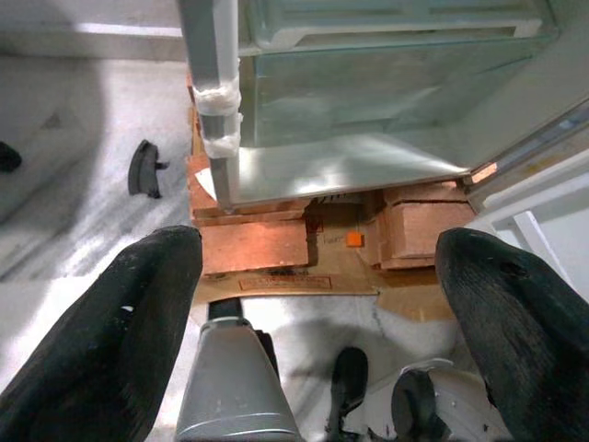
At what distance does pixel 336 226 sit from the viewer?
2.546ft

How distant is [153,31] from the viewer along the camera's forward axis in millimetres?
729

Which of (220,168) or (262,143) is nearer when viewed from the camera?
(220,168)

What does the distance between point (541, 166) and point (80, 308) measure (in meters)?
0.527

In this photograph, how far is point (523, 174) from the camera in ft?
1.602

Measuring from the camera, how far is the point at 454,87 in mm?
489

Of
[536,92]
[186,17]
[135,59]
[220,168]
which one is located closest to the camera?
[186,17]

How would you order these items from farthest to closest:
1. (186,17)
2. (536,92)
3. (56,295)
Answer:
(56,295)
(536,92)
(186,17)

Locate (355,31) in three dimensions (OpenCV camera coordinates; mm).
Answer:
(52, -169, 332)

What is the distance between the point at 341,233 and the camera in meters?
0.774

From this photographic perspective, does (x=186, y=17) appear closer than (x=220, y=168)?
Yes

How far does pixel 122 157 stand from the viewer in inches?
29.20

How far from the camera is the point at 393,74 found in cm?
42.7

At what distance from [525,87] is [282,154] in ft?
1.086

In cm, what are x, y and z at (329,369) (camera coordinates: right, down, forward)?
(6.0, 29.3, 72.4)

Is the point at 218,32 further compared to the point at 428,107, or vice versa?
the point at 428,107

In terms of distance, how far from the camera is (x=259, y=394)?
0.829 ft

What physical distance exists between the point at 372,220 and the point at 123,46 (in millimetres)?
620

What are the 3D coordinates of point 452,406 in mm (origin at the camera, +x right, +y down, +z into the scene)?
(149, 181, 356)

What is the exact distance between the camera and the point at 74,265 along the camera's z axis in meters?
0.688

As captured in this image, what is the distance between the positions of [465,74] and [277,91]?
23.9 centimetres

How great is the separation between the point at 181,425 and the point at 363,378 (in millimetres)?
525

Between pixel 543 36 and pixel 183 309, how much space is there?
0.481m
